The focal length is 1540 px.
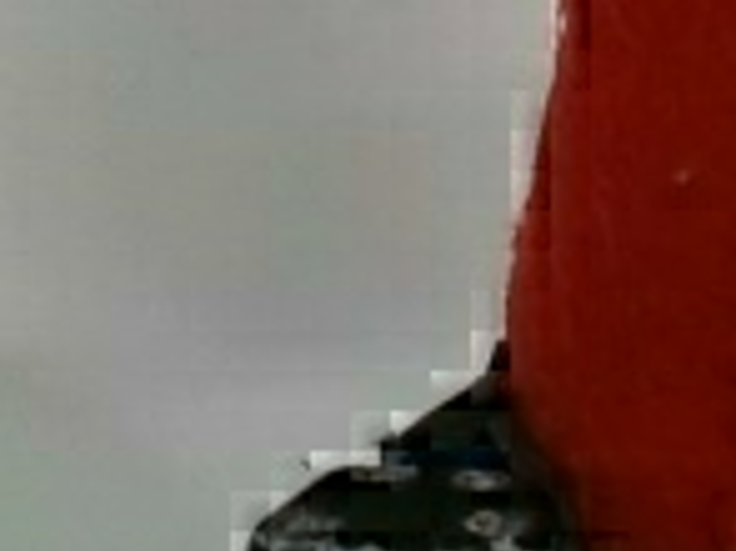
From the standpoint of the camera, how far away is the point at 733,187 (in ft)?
0.438

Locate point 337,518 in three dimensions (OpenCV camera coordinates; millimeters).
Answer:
(-2, 19, 124)

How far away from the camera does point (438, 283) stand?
0.320 meters

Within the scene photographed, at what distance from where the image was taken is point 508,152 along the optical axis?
0.313 meters

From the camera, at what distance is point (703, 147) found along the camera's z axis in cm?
13.4

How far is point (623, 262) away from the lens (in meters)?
0.135

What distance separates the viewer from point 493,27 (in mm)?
310

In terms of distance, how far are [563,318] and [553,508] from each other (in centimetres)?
1.8

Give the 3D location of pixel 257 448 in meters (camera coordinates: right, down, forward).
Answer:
(-0.023, 0.036, 0.329)

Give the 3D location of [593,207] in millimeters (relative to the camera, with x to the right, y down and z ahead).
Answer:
(20, -6, 137)

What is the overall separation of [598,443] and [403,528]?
0.072ft

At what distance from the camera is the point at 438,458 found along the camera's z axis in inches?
5.43

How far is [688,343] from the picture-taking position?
13.4 cm

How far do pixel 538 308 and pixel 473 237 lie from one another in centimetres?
17.7

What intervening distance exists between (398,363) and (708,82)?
19.4 centimetres

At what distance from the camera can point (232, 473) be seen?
1.083ft
